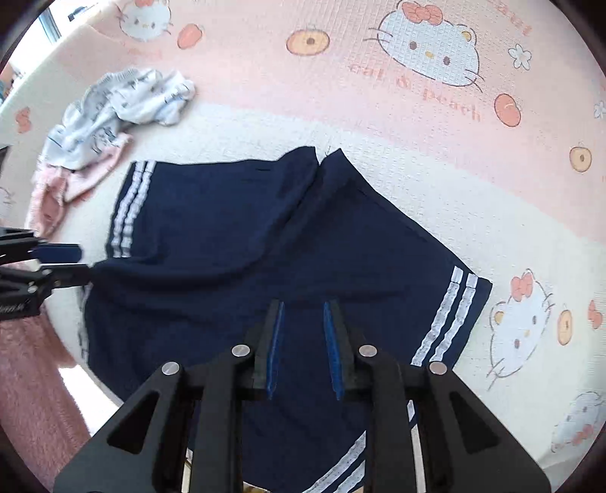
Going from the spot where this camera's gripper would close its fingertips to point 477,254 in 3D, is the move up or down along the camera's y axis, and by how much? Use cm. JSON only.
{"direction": "up", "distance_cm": 3.1}

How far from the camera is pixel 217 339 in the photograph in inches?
7.18

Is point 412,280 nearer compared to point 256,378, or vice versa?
point 256,378

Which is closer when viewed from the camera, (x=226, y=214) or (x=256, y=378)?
(x=256, y=378)

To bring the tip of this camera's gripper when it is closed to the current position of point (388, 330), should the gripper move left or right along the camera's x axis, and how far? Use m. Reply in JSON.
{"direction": "right", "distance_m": 0.071}

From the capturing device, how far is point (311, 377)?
0.17 meters

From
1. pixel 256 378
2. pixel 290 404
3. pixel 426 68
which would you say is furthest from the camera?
pixel 426 68

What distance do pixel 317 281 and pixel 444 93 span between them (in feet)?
1.10

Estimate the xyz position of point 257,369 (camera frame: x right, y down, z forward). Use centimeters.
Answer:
(-1.5, 4.1, 7.2)

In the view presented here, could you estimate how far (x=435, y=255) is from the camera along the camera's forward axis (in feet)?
0.62

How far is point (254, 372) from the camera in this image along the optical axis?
7.1cm

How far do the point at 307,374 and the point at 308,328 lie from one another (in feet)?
0.13

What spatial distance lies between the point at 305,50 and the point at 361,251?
0.33m

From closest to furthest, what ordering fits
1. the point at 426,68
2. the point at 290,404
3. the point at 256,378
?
the point at 256,378 < the point at 290,404 < the point at 426,68

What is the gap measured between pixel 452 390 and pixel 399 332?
129 mm

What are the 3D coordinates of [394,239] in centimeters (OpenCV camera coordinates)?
(8.3, -0.9, 19.7)

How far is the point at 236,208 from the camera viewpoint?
21.0cm

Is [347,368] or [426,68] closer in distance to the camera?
[347,368]

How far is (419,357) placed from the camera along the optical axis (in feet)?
0.55

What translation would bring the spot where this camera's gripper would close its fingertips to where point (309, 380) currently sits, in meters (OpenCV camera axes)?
(0.005, 0.070, 0.041)

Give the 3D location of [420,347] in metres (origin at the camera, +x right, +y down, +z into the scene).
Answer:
(0.103, 0.085, 0.171)

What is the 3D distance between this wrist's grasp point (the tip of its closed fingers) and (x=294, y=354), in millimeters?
66

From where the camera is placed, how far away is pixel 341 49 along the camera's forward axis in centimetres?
26.5

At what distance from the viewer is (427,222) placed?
195mm

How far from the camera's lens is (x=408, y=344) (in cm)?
17.3

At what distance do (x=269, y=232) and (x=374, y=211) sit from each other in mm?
96
